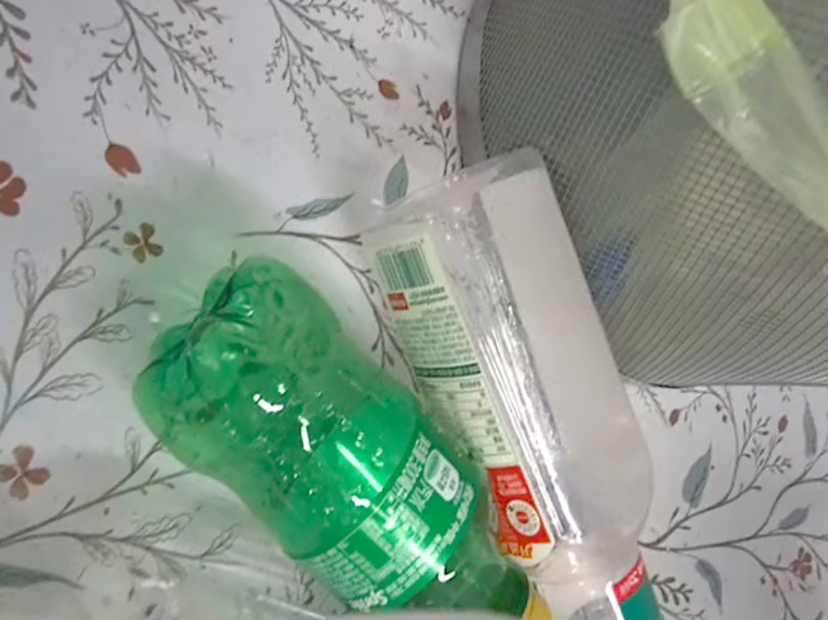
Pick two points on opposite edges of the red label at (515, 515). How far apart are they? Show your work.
True span ≈ 3.3 cm
Edges: (495, 469), (535, 558)
Span in pixels = √((535 - 495)² + (558 - 469)²) = 98 px
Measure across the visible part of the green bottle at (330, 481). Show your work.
True span ≈ 5.6 cm
Edges: (276, 536), (414, 398)
Span in pixels = √((414 - 276)² + (536 - 398)²) = 195 px
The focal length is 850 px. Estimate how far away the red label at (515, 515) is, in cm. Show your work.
Depth = focal length · true span / span in pixels = 850 · 3.3 / 98 = 28.6 cm
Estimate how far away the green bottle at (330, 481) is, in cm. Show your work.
Depth = focal length · true span / span in pixels = 850 · 5.6 / 195 = 24.4 cm
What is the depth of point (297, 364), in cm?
24.2
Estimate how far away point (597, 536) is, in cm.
29.5
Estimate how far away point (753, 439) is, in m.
0.439
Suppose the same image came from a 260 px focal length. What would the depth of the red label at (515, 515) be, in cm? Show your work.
Depth = focal length · true span / span in pixels = 260 · 3.3 / 98 = 8.8 cm
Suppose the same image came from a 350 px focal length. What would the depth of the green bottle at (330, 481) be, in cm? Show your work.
Depth = focal length · true span / span in pixels = 350 · 5.6 / 195 = 10.1 cm
